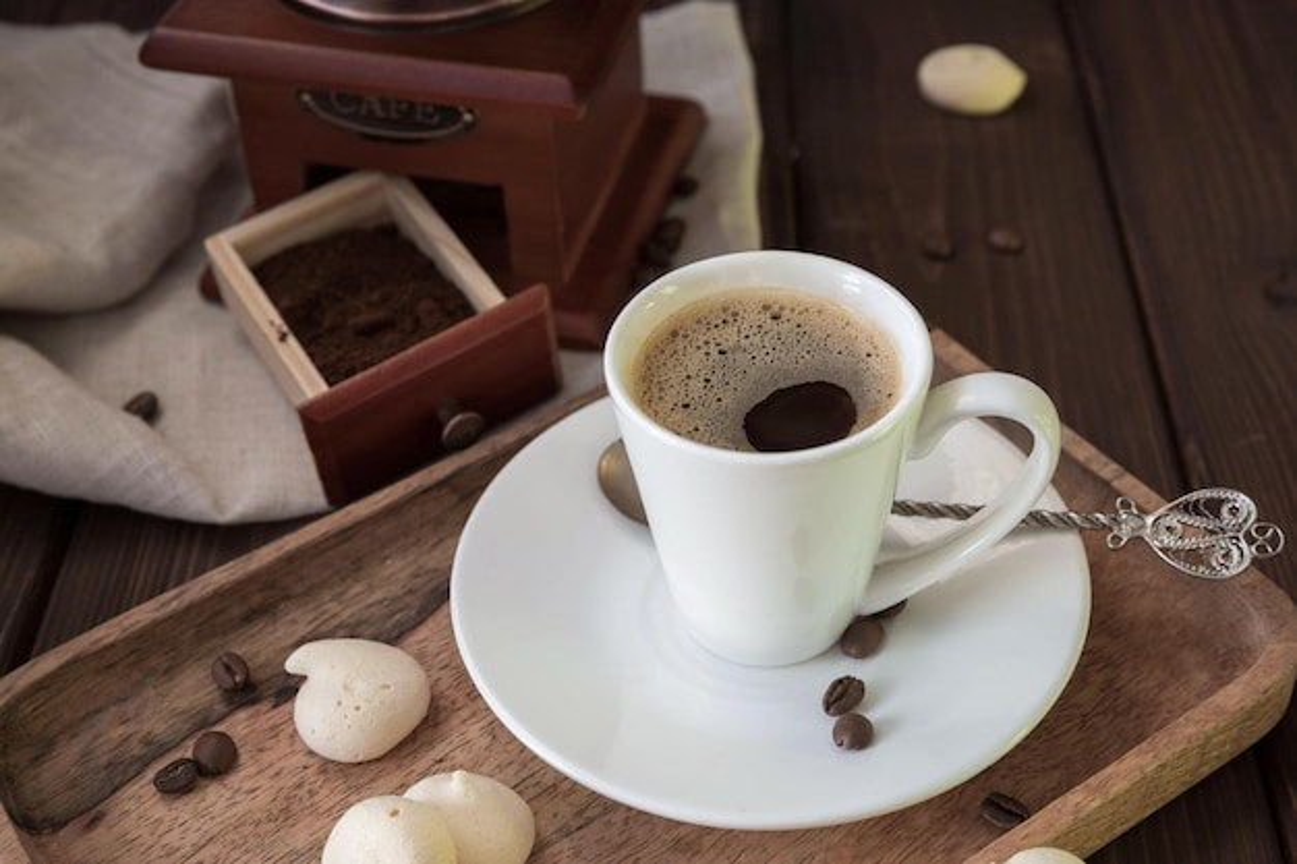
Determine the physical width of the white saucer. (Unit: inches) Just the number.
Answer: 4.6
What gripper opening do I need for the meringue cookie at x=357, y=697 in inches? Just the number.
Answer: 1.0
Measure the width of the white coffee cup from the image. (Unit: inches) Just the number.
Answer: 2.8
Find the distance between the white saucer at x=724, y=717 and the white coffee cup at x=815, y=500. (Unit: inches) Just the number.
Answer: 1.9
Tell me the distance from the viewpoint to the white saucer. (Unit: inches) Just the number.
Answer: 18.4
